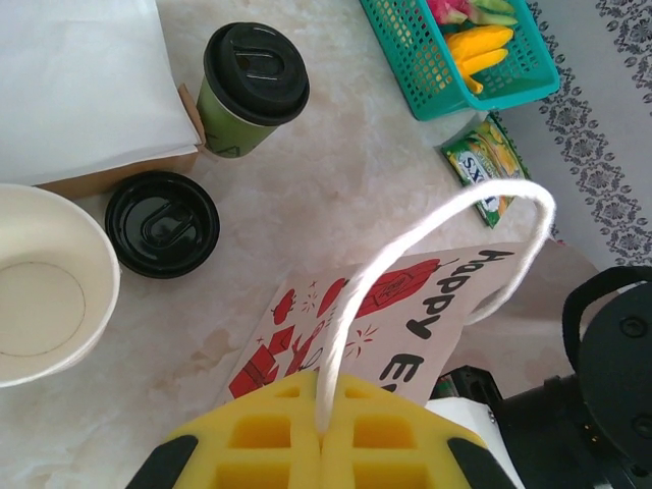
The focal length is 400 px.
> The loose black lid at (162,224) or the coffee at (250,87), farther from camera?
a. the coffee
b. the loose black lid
b
